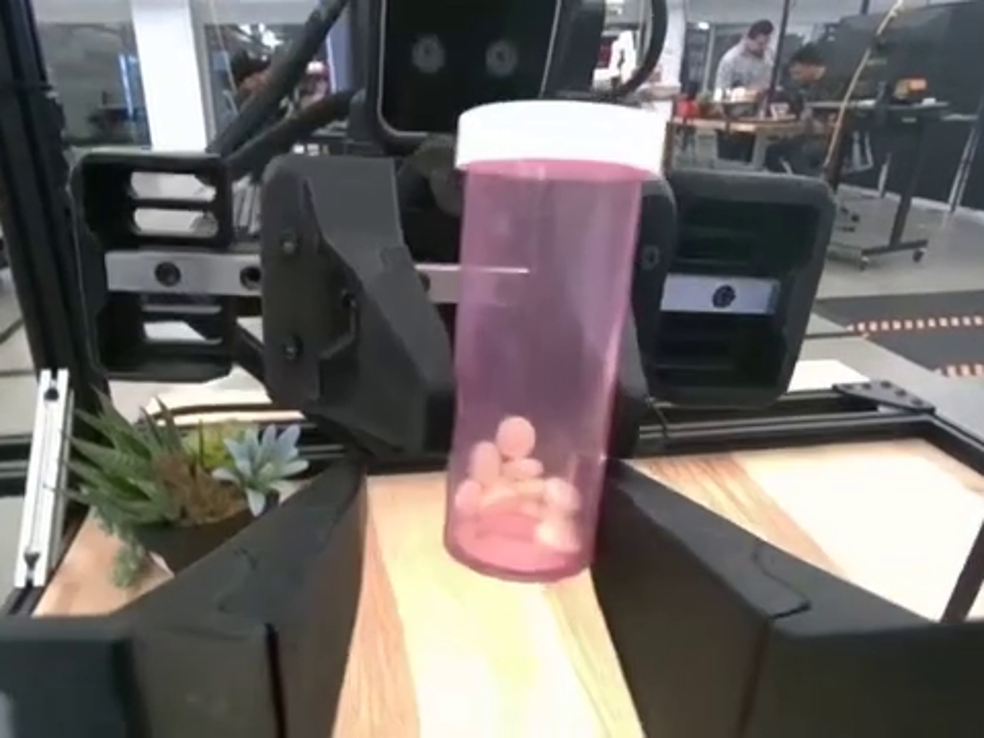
- Tell me how wide the pink medicine bottle is.
- 2.2 cm
- In the real world, how long is the pink medicine bottle?
- 6.2 cm
- Depth of the pink medicine bottle from the viewer?
- 8.0 cm
